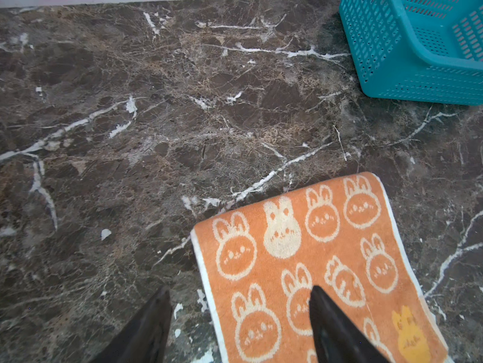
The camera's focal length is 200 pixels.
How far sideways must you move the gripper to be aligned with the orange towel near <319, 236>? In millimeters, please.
104 mm right to line up with the orange towel near <319, 236>.

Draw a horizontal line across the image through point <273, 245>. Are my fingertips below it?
Yes.

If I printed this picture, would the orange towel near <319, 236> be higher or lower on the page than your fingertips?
In the picture, the orange towel near <319, 236> appears higher than the fingertips.

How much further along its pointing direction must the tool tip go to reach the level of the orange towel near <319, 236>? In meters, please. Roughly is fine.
0.13 m forward.

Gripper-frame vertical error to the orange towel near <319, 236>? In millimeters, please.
For the arm to point straight at the orange towel near <319, 236>, its up/down shift in the end effector's frame is 83 mm down.

